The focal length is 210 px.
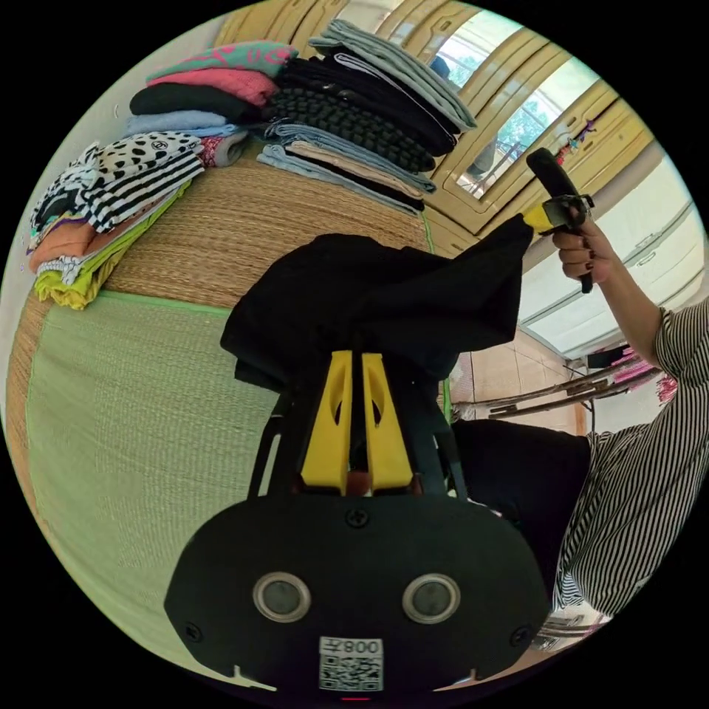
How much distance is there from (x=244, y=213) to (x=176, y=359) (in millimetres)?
280

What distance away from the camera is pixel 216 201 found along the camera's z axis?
0.892 feet

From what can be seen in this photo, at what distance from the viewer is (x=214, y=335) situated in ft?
0.711

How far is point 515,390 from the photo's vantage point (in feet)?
4.436

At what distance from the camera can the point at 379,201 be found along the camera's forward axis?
40.4cm

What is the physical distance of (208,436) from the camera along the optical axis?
184 mm

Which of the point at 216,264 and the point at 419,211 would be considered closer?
the point at 216,264

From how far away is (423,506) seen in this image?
4.9cm

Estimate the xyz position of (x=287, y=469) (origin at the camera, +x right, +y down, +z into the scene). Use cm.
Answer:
(-2.4, 3.7, 6.4)

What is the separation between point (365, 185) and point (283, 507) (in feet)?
1.836

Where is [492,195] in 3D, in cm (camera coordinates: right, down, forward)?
(63.5, -77.6, 65.2)

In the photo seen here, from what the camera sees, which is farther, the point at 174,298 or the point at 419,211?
the point at 419,211

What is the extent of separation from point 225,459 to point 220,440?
2.1 cm

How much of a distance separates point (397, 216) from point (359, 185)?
11.6 centimetres

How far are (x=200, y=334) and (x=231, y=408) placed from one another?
0.100 meters

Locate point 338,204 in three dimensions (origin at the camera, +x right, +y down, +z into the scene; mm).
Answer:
(-37, -328, 360)

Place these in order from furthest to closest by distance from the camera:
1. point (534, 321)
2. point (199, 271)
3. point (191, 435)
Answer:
point (534, 321)
point (199, 271)
point (191, 435)

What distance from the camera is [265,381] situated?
0.684 feet

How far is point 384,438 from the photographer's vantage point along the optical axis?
7.5 cm

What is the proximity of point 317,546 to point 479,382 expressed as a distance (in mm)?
1375

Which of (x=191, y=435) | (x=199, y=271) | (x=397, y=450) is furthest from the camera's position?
(x=199, y=271)

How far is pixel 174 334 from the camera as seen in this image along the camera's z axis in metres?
0.197
